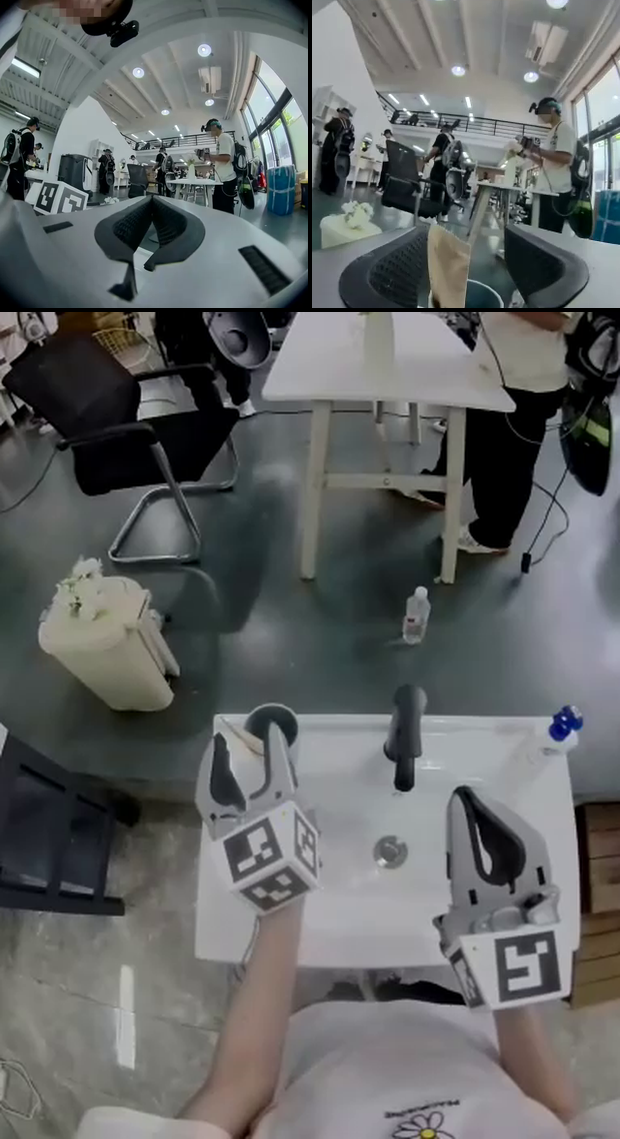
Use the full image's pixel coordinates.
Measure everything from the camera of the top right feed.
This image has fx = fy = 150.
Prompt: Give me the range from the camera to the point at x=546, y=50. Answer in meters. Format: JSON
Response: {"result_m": 3.564}

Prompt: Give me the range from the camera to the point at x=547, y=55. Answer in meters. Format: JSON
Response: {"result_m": 3.712}

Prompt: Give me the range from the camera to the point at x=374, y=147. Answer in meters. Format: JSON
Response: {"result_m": 3.756}

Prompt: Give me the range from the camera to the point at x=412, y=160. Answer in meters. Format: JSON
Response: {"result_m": 1.553}

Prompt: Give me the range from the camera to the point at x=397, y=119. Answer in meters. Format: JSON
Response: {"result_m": 6.195}

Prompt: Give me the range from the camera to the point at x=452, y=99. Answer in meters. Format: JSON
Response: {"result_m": 5.892}

